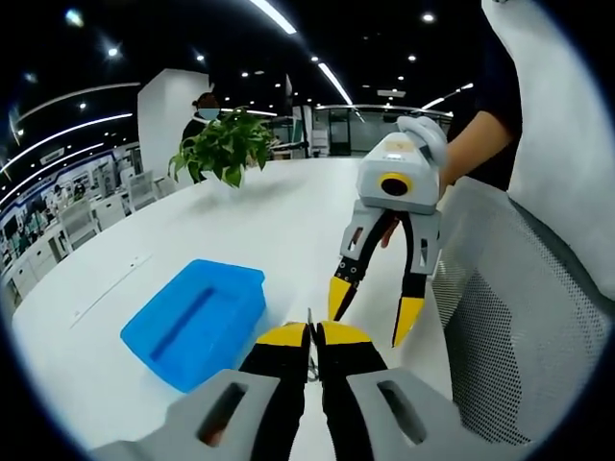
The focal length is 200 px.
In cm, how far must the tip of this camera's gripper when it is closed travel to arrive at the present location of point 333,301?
7.3

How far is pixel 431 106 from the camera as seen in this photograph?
4.528 meters

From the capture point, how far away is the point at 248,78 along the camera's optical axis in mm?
3360

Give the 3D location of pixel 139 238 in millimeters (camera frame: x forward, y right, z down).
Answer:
(463, -535, 22)

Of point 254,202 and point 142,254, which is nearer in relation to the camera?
point 142,254

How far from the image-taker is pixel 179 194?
37.63 inches

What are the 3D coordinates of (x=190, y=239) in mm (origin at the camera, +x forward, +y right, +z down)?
(439, -299, 19)

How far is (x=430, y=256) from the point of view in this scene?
0.161m

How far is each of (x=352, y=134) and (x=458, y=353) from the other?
6.055 metres

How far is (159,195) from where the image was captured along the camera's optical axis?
7.416ft

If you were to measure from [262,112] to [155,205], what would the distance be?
5223 millimetres

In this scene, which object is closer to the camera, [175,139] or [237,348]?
[237,348]

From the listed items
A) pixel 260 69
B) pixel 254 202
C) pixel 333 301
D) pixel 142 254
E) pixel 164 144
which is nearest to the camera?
pixel 333 301

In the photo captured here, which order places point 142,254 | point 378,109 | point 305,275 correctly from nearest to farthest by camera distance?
point 305,275 < point 142,254 < point 378,109

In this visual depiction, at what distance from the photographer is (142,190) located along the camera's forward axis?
198.7 centimetres

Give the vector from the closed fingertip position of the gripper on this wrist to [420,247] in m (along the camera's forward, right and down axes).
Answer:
(0.052, 0.097, -0.044)

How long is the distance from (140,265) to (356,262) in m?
0.457

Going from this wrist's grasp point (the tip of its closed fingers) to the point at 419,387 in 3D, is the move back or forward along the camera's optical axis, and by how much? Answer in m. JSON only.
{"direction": "back", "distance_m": 0.072}

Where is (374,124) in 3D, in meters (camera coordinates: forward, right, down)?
(5.177, 1.853, -3.169)

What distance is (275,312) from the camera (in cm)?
24.2

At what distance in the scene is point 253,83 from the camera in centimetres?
363.8

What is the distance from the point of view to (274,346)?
3.14 inches

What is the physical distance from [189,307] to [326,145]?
19.418ft

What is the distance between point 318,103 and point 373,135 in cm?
186.5

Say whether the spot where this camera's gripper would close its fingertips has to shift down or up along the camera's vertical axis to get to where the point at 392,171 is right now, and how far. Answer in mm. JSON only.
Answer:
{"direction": "up", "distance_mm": 105}

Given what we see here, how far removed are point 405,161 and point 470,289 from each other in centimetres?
22.5

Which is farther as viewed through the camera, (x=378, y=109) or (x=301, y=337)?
(x=378, y=109)
